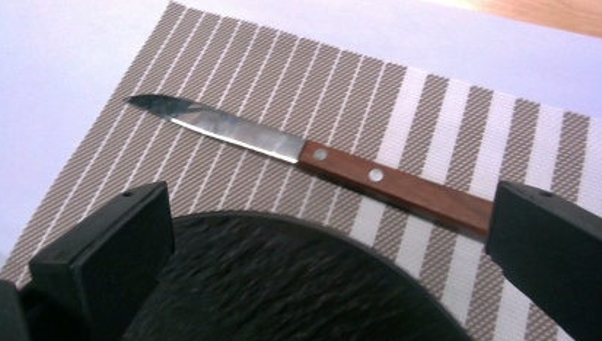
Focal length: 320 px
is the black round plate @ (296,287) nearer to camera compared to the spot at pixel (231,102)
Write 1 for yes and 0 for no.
1

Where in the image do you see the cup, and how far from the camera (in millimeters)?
not in the image

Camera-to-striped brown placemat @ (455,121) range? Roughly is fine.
160 mm

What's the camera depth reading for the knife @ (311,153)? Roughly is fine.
149 mm

